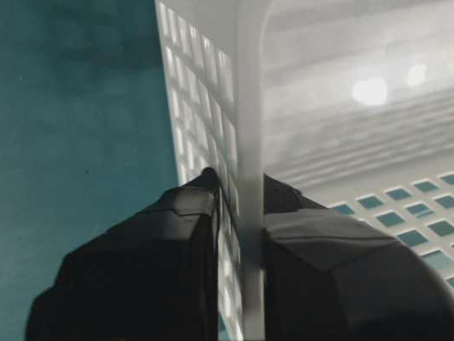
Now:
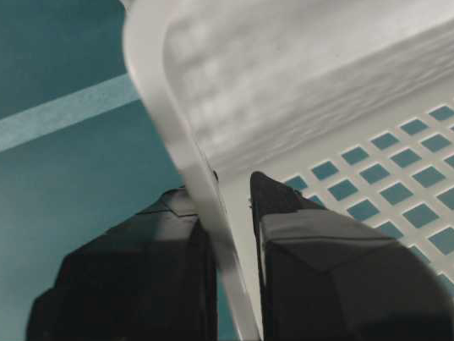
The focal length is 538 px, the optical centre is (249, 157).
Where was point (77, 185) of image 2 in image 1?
out of view
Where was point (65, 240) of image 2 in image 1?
out of view
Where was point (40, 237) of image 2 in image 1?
out of view
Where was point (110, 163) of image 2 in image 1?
out of view
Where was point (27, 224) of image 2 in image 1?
out of view
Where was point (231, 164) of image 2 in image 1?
out of view
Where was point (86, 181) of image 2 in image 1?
out of view
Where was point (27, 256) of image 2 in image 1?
out of view
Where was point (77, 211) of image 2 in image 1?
out of view
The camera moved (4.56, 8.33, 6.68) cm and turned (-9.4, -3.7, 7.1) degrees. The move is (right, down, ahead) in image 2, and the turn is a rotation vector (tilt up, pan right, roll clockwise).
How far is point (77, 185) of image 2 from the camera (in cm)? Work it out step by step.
Same point in image 1: out of view, so can't triangulate
Depth by eye ≈ 23.2 cm
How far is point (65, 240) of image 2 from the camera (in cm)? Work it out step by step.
Same point in image 1: out of view, so can't triangulate
Depth by eye ≈ 24.2 cm
